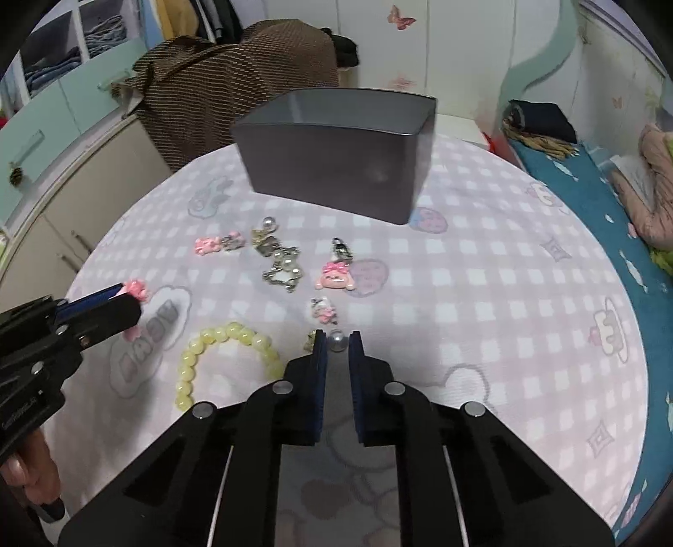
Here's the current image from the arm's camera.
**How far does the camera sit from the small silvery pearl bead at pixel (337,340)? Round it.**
approx. 5 in

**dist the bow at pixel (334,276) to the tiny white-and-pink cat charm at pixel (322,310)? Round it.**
approx. 1 in

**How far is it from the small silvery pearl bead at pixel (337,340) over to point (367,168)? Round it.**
approx. 4 in

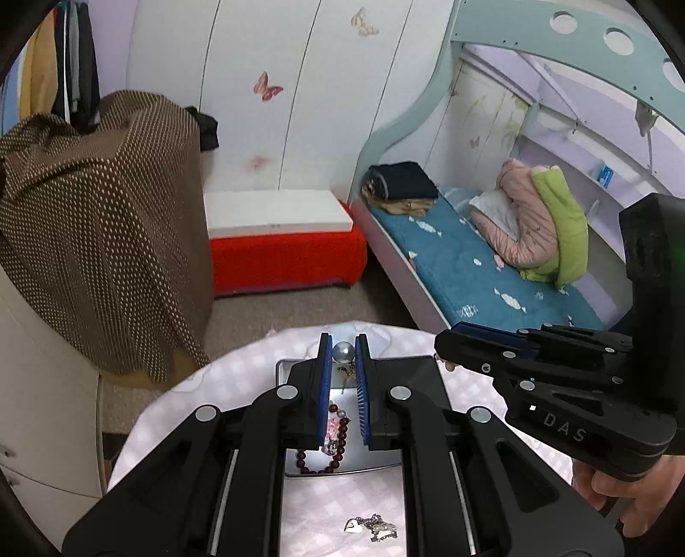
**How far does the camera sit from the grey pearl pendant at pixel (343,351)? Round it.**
approx. 5 in

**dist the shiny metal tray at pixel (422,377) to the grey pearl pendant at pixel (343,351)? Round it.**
approx. 5 in

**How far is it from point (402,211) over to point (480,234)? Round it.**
approx. 19 in

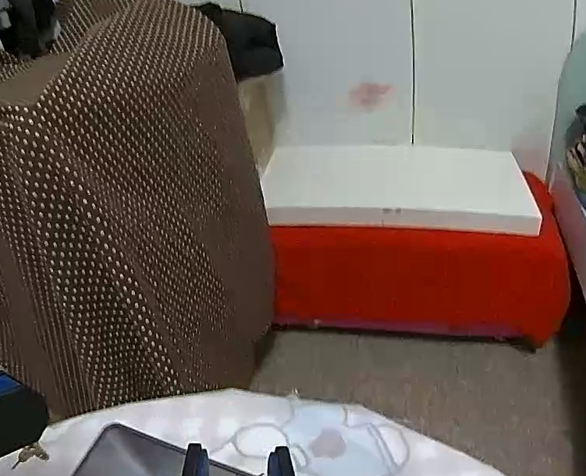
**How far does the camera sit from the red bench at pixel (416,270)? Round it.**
approx. 40 in

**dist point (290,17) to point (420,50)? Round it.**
approx. 12 in

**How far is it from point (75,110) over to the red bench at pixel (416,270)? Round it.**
approx. 30 in

